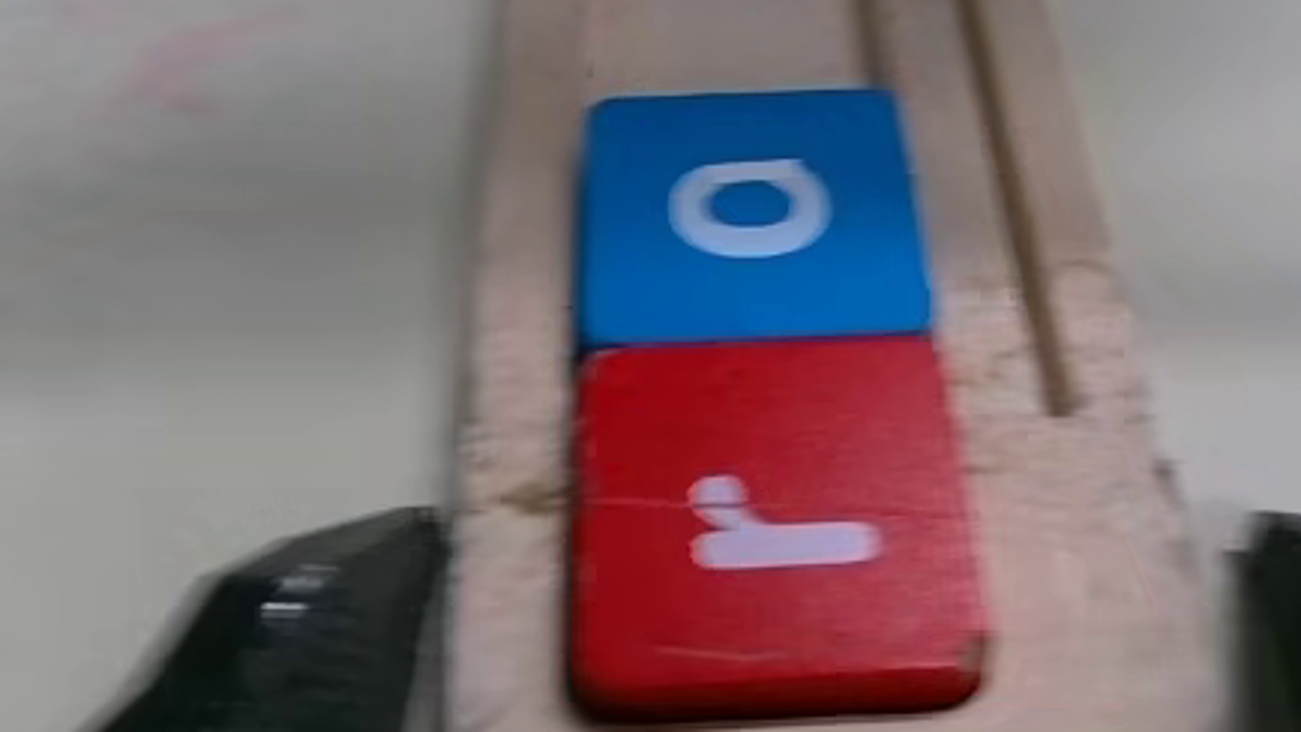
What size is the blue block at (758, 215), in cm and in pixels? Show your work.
True size ≈ 2.9 cm
Edge pixels: (581, 223), (916, 209)
Size in pixels = √((916 - 581)² + (223 - 209)²) = 335 px
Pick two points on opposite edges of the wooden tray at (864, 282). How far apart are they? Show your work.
True size ≈ 5.8 cm
Edge pixels: (475, 282), (1116, 282)
Size in pixels = 1116 - 475 = 641 px
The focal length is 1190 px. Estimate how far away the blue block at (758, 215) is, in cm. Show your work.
Distance from the camera = focal length × true size / size in pixels = 1190 × 2.9 / 335 = 10.3 cm
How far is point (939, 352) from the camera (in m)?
0.097
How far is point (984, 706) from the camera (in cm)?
8.7
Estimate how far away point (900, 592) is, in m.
0.086
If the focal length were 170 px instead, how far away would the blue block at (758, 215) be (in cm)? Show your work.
Distance from the camera = focal length × true size / size in pixels = 170 × 2.9 / 335 = 1.5 cm
